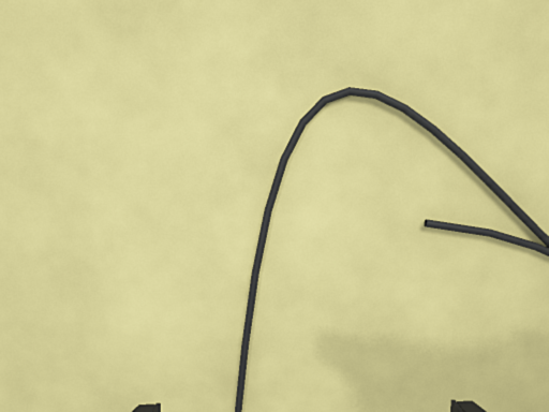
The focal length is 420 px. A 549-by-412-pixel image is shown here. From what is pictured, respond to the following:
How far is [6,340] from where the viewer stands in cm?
28.0

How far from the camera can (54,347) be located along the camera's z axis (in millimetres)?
280

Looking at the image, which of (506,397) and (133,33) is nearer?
(133,33)

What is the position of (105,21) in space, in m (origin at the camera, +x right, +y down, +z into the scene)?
(-0.097, -0.106, 0.243)

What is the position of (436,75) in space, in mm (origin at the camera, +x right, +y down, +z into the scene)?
(95, -76, 246)

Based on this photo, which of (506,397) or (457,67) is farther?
(506,397)

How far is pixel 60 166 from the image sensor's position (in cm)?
25.8

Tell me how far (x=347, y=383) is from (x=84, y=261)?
0.623 feet

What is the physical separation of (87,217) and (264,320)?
0.130 meters

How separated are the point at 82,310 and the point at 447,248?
0.780 ft

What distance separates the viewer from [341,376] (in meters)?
0.281

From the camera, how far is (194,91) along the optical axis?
0.249 m

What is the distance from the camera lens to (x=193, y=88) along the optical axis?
249mm

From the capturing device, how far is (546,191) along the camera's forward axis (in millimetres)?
257

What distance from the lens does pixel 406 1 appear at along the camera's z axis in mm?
239

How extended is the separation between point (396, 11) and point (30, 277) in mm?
277

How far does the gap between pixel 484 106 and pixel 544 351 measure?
0.539ft

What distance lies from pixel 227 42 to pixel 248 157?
67 mm

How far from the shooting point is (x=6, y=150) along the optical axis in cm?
25.7

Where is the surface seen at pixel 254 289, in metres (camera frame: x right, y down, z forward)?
(-0.012, 0.052, 0.266)

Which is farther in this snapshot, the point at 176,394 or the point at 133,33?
the point at 176,394
